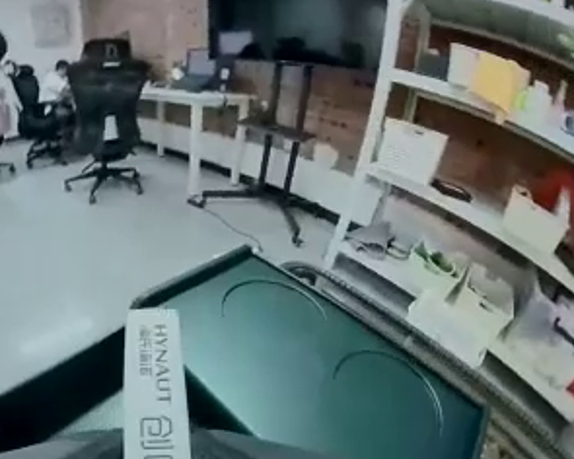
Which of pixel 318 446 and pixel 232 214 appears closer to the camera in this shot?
pixel 318 446

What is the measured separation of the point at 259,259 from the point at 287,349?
0.332ft

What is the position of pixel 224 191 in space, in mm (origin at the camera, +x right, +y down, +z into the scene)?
(-435, -283, 2147)

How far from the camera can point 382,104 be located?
135.4 centimetres

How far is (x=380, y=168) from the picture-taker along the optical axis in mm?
1398

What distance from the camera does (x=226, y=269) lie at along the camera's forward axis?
255 mm

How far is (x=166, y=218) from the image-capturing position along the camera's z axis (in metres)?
1.819

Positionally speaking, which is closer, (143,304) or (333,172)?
(143,304)

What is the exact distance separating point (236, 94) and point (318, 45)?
0.893 metres

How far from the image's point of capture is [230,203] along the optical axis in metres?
2.214

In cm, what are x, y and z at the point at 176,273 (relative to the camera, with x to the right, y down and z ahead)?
(-53.2, 20.9, 136.7)

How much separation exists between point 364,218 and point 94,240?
1.749 metres

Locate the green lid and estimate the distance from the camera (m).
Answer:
(335, 372), 0.191 m

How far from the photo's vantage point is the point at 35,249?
121.1 centimetres

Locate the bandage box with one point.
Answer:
(160, 372)

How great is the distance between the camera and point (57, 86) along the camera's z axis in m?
2.708

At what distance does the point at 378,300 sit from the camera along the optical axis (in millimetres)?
1576

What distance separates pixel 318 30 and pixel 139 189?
1612 mm

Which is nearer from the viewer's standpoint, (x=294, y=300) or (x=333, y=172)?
(x=294, y=300)
